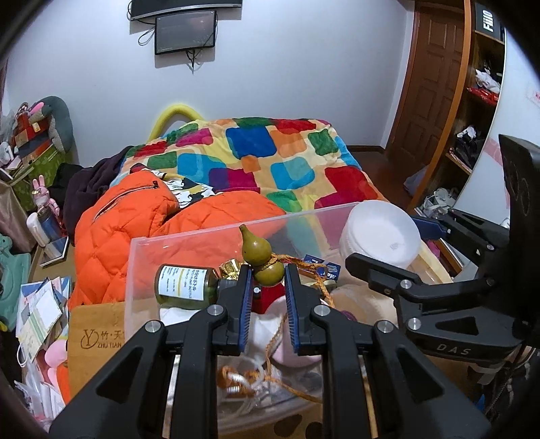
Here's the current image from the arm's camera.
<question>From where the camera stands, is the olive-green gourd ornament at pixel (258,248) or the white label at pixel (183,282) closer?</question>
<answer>olive-green gourd ornament</answer>
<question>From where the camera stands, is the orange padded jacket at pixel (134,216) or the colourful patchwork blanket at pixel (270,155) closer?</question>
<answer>orange padded jacket</answer>
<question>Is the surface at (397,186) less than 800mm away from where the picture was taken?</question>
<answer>no</answer>
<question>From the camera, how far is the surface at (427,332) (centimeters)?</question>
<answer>6.4</answer>
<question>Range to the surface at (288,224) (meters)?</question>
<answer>0.209</answer>
